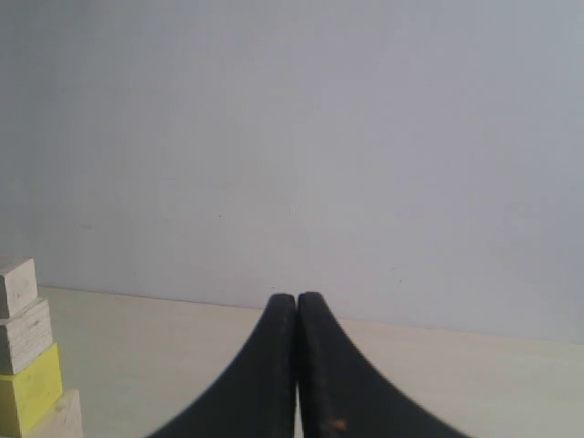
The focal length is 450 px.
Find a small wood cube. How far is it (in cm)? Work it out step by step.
Position in the image: (19, 292)
Endpoints: (18, 258), (18, 311)
Size in pixels = 311 - 258 = 53 px
True size ≈ 4.6 cm
Distance = focal length × true size / size in pixels = 450 × 4.6 / 53 = 39.1 cm
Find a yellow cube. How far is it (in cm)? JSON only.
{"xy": [29, 392], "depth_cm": 40.3}
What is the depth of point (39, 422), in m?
0.41
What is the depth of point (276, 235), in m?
0.75
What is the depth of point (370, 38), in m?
0.65
